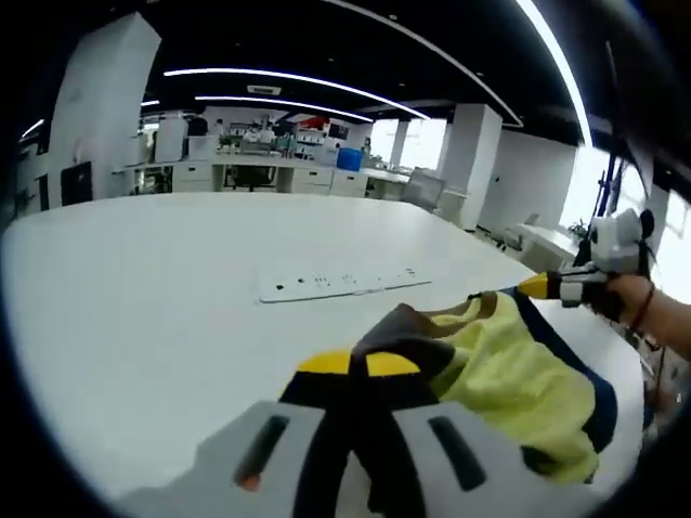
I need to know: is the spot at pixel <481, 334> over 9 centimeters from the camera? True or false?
true
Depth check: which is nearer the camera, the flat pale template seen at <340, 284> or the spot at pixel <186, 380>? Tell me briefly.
The spot at pixel <186, 380> is nearer.
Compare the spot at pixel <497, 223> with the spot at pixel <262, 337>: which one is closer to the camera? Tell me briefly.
The spot at pixel <262, 337> is in front.
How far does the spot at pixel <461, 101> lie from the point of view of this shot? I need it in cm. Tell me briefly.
Somewhere near 343.6 centimeters.
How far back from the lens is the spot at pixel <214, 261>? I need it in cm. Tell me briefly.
It's about 32.2 centimeters away.
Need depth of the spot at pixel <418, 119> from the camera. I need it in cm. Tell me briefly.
Roughly 510.1 centimeters.
